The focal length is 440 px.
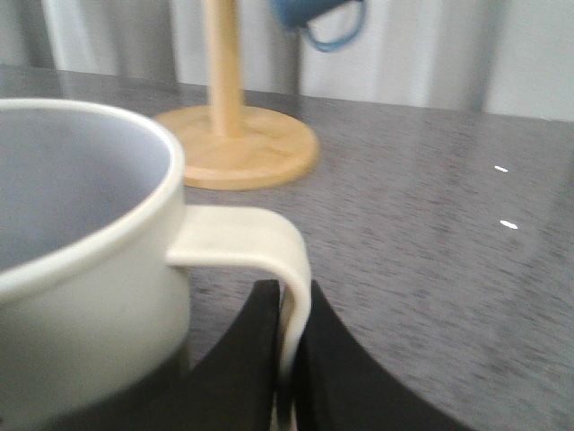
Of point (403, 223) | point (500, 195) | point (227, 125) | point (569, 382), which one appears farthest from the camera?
point (227, 125)

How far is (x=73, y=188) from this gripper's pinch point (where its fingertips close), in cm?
7.0

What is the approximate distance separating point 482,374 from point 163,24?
451 mm

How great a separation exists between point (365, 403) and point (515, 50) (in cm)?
43.4

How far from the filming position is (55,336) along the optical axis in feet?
0.215

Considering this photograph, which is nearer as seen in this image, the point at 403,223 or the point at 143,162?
the point at 143,162

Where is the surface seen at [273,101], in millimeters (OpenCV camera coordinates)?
(-11, -104, 441)

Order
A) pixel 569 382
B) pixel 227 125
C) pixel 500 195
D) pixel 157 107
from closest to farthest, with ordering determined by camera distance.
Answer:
pixel 569 382 < pixel 500 195 < pixel 227 125 < pixel 157 107

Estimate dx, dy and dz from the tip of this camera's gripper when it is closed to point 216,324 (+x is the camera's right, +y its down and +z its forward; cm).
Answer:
(-3.1, 1.7, 6.6)

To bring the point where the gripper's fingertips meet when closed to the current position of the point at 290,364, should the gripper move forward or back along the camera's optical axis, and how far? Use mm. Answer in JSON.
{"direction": "back", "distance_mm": 24}

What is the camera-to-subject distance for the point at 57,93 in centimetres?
42.5

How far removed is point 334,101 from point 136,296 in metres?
0.402

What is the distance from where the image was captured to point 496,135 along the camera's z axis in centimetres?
38.6

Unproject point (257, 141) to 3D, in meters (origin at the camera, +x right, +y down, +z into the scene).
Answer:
(-0.019, -0.046, 0.320)

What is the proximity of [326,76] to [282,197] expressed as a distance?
21.8 cm

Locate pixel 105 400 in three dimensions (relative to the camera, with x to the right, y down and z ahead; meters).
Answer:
(-0.033, 0.036, 0.082)

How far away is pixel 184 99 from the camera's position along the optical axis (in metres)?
0.430

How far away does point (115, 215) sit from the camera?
0.119 metres

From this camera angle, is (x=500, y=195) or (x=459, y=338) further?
(x=500, y=195)

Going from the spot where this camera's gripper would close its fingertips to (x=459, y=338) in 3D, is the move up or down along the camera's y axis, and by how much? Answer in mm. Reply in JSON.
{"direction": "down", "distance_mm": 23}

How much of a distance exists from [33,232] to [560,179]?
1.088 ft

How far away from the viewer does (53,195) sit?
12.1 cm

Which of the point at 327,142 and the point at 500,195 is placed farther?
the point at 327,142

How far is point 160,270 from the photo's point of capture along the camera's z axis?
7.7 cm

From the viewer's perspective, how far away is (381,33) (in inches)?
16.41

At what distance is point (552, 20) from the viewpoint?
1.274 ft

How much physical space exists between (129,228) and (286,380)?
1.92 inches
